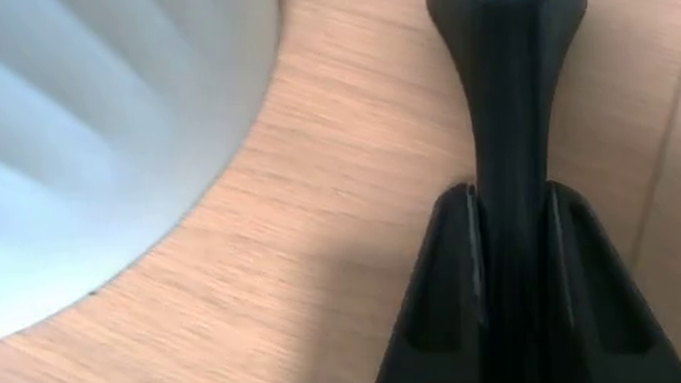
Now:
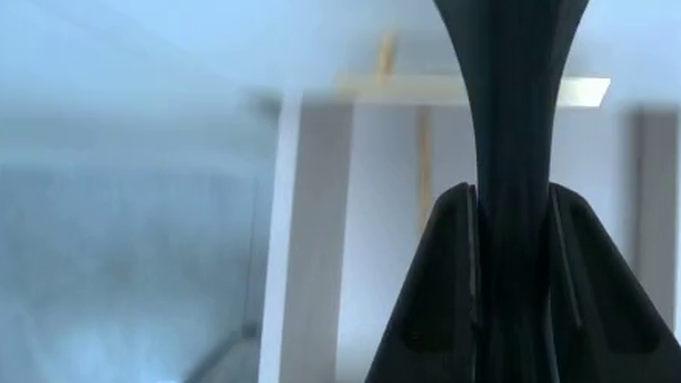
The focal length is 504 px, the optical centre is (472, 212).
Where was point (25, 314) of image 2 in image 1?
out of view
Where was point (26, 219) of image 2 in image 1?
out of view
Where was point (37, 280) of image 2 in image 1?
out of view
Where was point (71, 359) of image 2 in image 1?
out of view
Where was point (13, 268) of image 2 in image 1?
out of view
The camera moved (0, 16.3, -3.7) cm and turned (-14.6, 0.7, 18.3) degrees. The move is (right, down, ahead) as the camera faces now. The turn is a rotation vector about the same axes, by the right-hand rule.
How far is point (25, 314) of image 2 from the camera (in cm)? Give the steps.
Same point in image 1: out of view, so can't triangulate
Depth by eye ≈ 103.1 cm
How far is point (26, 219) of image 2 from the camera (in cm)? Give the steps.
Same point in image 1: out of view, so can't triangulate
Depth by eye ≈ 103.4 cm
